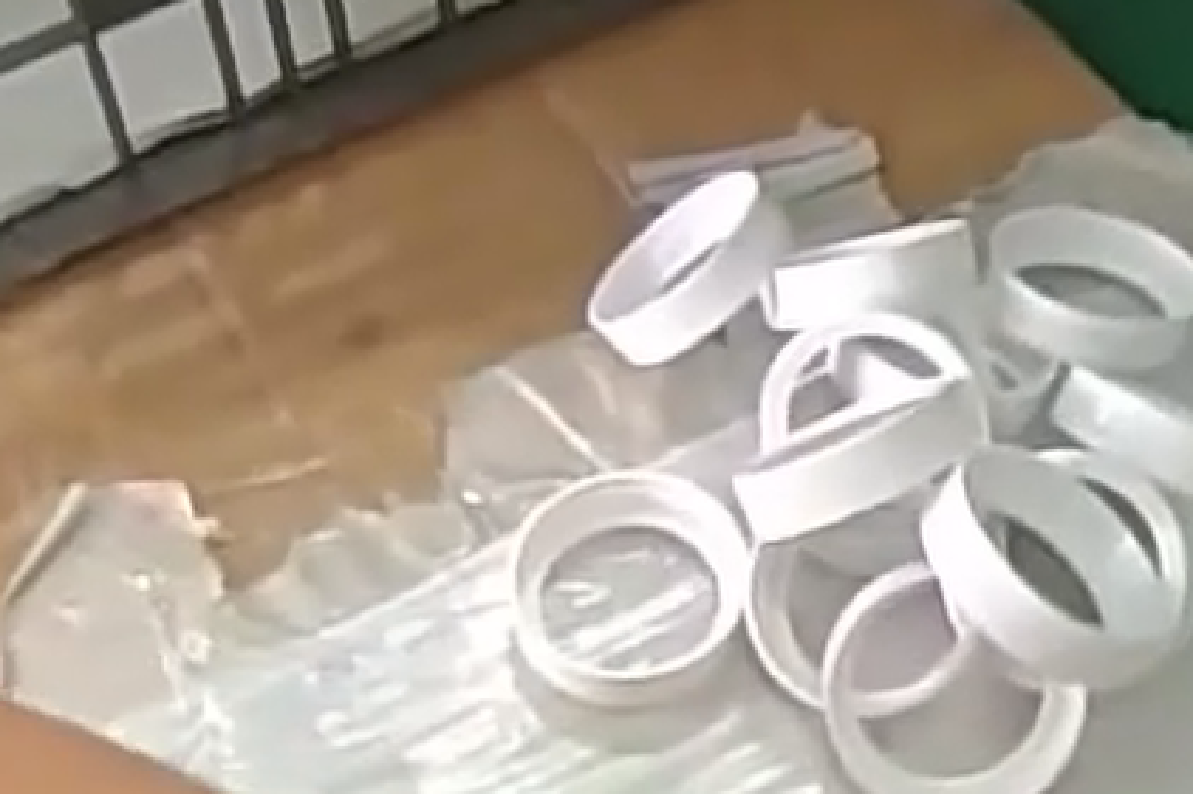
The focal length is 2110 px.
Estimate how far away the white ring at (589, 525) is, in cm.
47.5
